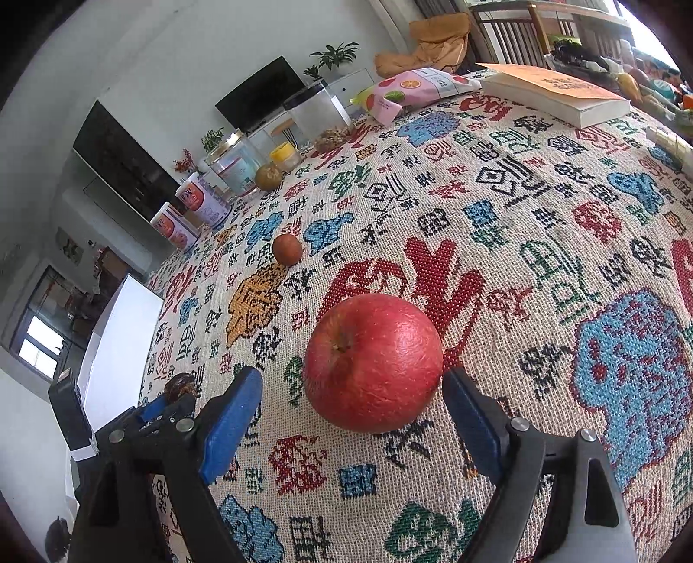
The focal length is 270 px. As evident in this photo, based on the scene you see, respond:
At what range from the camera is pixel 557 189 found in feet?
0.495

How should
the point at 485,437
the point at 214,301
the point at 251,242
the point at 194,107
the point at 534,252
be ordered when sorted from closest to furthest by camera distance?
the point at 485,437
the point at 534,252
the point at 214,301
the point at 251,242
the point at 194,107

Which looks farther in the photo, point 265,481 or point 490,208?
point 490,208

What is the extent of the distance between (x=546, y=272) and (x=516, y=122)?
22.0 centimetres

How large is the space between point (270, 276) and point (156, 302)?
34.8cm

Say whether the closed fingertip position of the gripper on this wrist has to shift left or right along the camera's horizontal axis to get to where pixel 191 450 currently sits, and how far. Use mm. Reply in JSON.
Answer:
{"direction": "left", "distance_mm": 48}

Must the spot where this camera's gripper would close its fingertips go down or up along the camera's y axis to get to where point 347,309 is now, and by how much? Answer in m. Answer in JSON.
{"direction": "up", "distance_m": 0.031}

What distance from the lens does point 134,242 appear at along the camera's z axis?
10.874ft

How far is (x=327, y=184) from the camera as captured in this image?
33.0cm

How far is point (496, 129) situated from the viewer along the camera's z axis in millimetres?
226

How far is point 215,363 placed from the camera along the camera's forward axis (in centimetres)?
24.8

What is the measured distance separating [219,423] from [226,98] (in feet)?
10.191

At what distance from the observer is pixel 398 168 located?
267 mm

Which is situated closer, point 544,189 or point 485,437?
point 485,437

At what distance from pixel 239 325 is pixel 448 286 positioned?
203mm

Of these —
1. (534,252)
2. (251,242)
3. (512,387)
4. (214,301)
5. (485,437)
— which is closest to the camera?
(485,437)

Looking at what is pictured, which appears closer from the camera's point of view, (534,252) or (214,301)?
(534,252)

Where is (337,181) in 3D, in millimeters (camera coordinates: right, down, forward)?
(-18, -151, 323)

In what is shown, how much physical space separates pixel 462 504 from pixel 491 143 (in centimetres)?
30.0

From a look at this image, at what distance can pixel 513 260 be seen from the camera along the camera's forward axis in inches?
5.82

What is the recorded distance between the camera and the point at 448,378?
0.103 meters

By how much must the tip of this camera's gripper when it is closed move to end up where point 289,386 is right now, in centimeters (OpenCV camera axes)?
(-4.6, 2.9, 5.6)

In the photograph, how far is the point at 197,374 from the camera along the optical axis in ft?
0.837

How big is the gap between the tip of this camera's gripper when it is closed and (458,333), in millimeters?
65

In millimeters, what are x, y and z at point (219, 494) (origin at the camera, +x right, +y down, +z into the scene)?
(-109, 163, 156)

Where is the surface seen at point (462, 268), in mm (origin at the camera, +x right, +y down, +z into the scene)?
(74, -19, 165)

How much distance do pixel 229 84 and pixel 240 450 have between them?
311.7 cm
